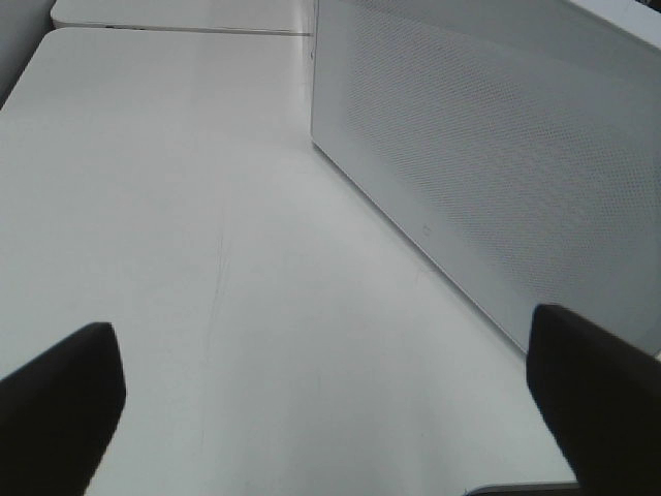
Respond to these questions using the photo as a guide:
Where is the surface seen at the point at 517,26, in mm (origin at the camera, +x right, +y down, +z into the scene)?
(103, -108, 279)

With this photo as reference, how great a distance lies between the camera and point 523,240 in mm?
339

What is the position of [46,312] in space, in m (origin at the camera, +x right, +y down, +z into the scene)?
(-0.214, 0.066, 0.391)

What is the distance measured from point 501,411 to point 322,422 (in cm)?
12.3

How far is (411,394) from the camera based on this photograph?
0.359 meters

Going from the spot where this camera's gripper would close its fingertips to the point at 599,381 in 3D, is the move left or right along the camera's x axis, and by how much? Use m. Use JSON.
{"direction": "right", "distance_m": 0.050}

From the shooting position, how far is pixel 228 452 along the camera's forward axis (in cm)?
32.8

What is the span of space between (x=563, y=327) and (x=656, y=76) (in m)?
0.181

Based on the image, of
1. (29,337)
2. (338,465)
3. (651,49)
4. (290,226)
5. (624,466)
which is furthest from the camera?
(290,226)

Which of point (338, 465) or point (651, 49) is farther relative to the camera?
point (338, 465)

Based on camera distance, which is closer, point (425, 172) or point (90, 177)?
point (425, 172)

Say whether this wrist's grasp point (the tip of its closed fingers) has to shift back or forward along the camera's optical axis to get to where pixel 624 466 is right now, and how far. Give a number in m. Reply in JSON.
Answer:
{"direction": "back", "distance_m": 0.032}

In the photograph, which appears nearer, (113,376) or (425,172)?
(113,376)

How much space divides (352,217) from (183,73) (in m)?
0.301

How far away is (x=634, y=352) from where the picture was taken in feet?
0.310

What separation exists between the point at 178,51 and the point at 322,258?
37.5cm

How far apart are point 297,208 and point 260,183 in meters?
0.050

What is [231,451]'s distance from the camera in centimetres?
32.9

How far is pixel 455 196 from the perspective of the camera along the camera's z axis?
1.237 feet

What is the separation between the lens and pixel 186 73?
61.5 centimetres

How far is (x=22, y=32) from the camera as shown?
0.652 metres

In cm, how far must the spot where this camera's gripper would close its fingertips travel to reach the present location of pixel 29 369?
6.1

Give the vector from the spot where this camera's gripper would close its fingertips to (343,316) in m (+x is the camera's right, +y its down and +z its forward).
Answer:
(0.012, 0.040, 0.278)

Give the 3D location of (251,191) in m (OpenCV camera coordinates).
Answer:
(-0.074, -0.032, 0.486)

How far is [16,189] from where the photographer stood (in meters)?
0.477

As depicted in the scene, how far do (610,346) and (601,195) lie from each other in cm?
20.8

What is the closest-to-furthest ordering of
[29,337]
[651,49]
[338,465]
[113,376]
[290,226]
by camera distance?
[113,376], [651,49], [338,465], [29,337], [290,226]
